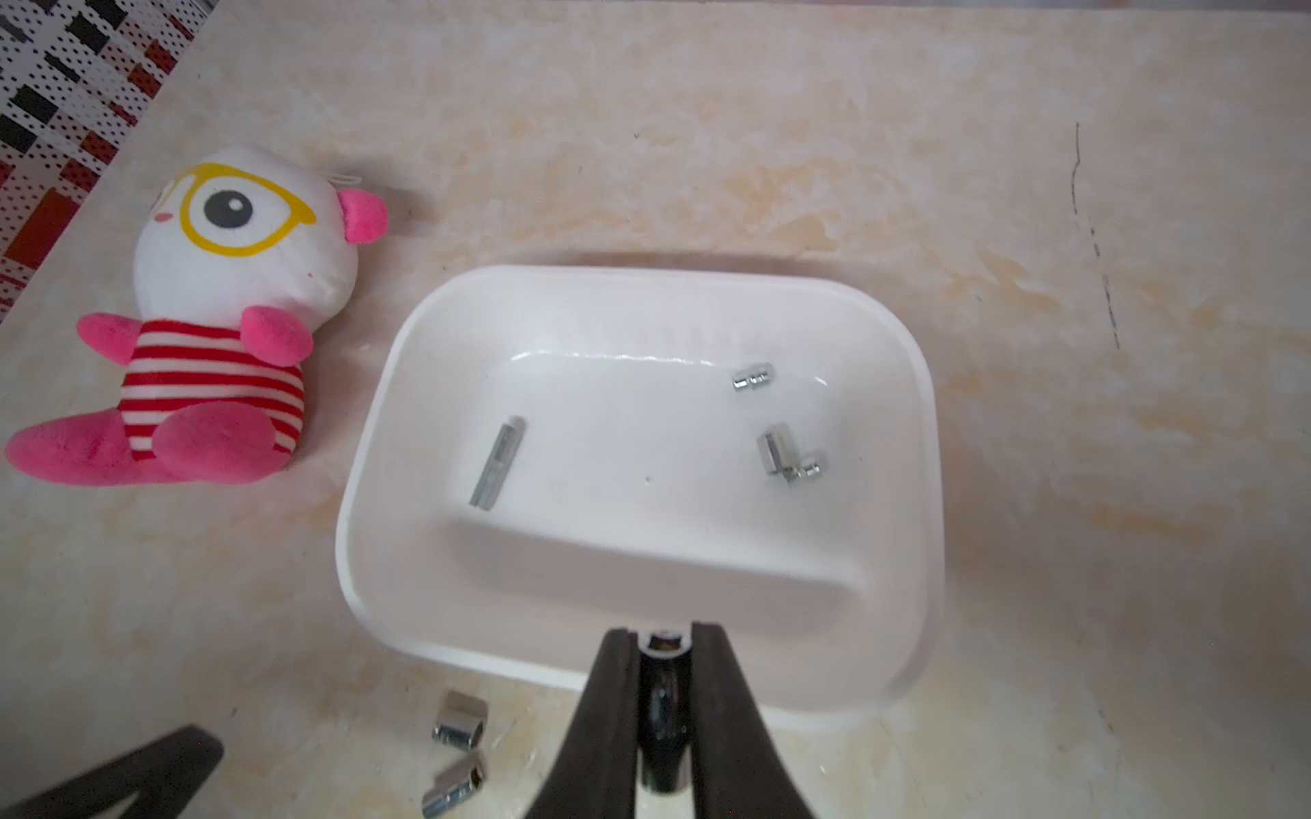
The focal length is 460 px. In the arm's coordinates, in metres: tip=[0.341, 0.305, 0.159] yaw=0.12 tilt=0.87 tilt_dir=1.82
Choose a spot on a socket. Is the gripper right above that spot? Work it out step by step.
Socket: pixel (661, 716)
Spot straight below the gripper: (662, 664)
Gap right in the picture: about 0.002 m
Gap up in the picture: about -0.006 m
Picture right, in the arm's axes = (cos(yaw), sin(yaw)) = (cos(0.12), sin(0.12)) = (0.993, 0.120)
Picture up, in the arm's axes = (-sin(yaw), cos(yaw)) = (-0.120, 0.993)
Move = gap right * picture right + gap up * picture up = 0.002 * (0.993, 0.120) + (-0.006) * (-0.120, 0.993) = (0.003, -0.006) m
New position = tip + move = (0.341, 0.305) + (0.003, -0.006) = (0.344, 0.299) m
Length of the move = sqrt(0.003^2 + (-0.006)^2) = 0.007 m
Lined up (within 0.02 m)? 0.007 < 0.02, so yes
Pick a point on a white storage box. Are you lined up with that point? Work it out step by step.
White storage box: pixel (639, 280)
Spot straight below the gripper: (662, 664)
Gap right in the picture: about -0.024 m
Gap up in the picture: about 0.147 m
Picture right, in the arm's axes = (cos(yaw), sin(yaw)) = (cos(0.12), sin(0.12)) = (0.993, 0.120)
Picture up, in the arm's axes = (-sin(yaw), cos(yaw)) = (-0.120, 0.993)
Move = gap right * picture right + gap up * picture up = -0.024 * (0.993, 0.120) + 0.147 * (-0.120, 0.993) = (-0.041, 0.143) m
New position = tip + move = (0.341, 0.305) + (-0.041, 0.143) = (0.300, 0.448) m
Length of the move = sqrt((-0.041)^2 + 0.143^2) = 0.149 m
Lined up (within 0.02 m)? 0.149 >= 0.02, so no
